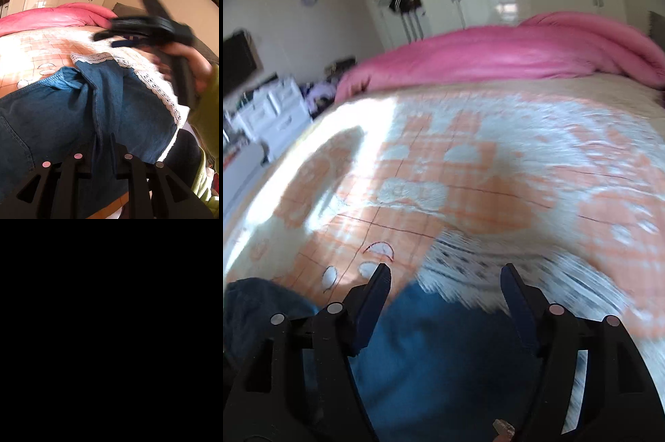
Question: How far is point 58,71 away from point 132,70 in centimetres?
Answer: 21.5 cm

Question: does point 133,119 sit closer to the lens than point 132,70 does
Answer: yes

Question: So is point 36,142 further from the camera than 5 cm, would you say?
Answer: yes

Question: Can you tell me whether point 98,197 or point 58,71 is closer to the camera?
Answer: point 98,197

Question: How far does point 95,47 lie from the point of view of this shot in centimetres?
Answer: 35.4 cm

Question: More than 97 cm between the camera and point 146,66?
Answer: no

